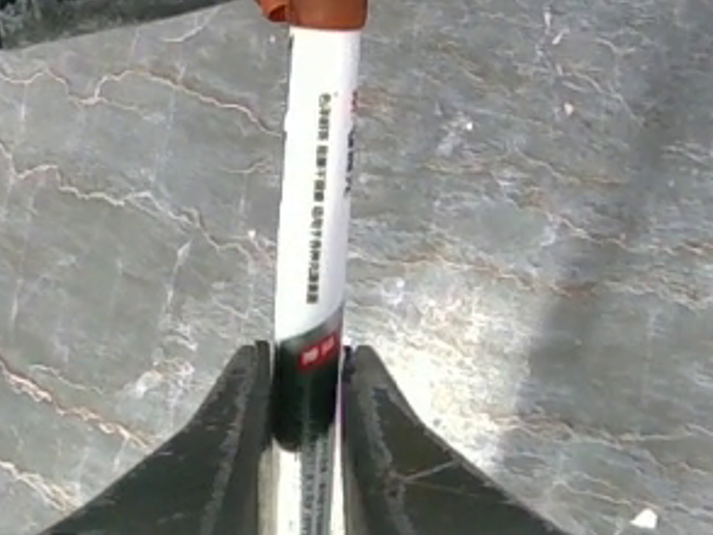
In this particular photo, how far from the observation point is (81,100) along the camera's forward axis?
264 mm

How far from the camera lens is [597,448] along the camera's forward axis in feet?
0.673

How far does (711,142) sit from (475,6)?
6.2 cm

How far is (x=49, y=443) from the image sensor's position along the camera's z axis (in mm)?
258

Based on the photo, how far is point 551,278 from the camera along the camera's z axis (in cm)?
21.2

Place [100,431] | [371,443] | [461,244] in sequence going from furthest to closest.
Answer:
[100,431] → [461,244] → [371,443]

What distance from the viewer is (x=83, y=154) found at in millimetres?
262

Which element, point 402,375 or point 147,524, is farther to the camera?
point 402,375

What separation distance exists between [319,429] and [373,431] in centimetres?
3.6

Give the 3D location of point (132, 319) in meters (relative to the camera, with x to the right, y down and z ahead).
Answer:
(-0.060, 0.014, 0.251)

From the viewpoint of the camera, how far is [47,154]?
0.875 feet

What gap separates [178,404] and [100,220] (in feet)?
0.184

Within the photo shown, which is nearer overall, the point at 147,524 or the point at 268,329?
the point at 147,524

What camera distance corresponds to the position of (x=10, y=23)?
0.083m

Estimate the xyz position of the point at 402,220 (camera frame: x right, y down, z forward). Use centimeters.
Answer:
(1.1, -1.1, 22.6)

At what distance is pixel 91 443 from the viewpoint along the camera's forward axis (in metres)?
0.253

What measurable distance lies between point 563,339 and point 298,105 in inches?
4.14

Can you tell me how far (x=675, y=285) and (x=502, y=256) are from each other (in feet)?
0.123

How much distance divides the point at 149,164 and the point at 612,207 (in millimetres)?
121

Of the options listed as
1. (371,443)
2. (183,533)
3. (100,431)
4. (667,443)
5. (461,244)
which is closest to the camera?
(183,533)

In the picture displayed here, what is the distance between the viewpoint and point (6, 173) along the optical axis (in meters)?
0.272

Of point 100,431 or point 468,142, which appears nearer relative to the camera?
point 468,142

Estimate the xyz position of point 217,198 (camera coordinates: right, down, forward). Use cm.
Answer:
(-3.6, -1.8, 24.5)
